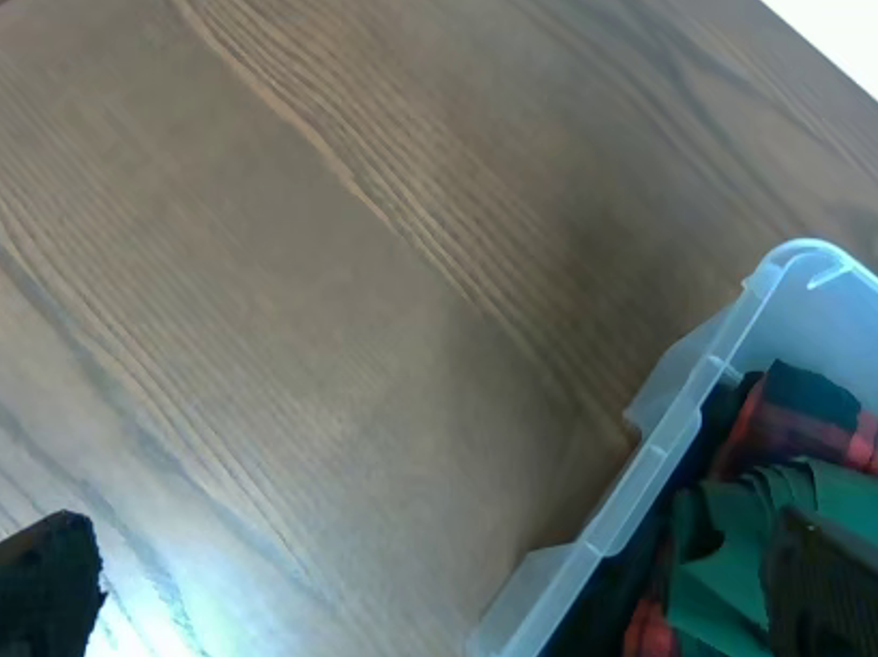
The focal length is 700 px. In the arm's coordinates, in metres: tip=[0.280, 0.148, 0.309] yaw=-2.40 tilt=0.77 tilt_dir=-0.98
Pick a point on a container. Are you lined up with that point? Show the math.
Container: at (818, 316)
Spot straight below the gripper: (331, 524)
Error right in the picture: about 0.245 m
Error up in the picture: about 0.106 m
Picture right, in the arm's axes = (cos(yaw), sin(yaw)) = (cos(-2.40), sin(-2.40)) = (-0.737, -0.675)
Picture up, in the arm's axes = (-sin(yaw), cos(yaw)) = (0.675, -0.737)
Move = error right * picture right + error up * picture up = 0.245 * (-0.737, -0.675) + 0.106 * (0.675, -0.737) = (-0.109, -0.243) m
New position = tip + move = (0.280, 0.148) + (-0.109, -0.243) = (0.171, -0.095) m
Length of the move = sqrt((-0.109)^2 + (-0.243)^2) = 0.266 m
Lined up (within 0.02 m)? 0.266 >= 0.02, so no
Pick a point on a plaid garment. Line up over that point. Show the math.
Plaid garment: at (803, 419)
Spot straight below the gripper: (331, 524)
Error right in the picture: about 0.238 m
Error up in the picture: about 0.054 m
Picture right, in the arm's axes = (cos(yaw), sin(yaw)) = (cos(-2.40), sin(-2.40)) = (-0.737, -0.675)
Picture up, in the arm's axes = (-sin(yaw), cos(yaw)) = (0.675, -0.737)
Move = error right * picture right + error up * picture up = 0.238 * (-0.737, -0.675) + 0.054 * (0.675, -0.737) = (-0.139, -0.200) m
New position = tip + move = (0.280, 0.148) + (-0.139, -0.200) = (0.141, -0.052) m
Length of the move = sqrt((-0.139)^2 + (-0.200)^2) = 0.244 m
Lined up before moving (within 0.02 m)? 0.244 >= 0.02, so no
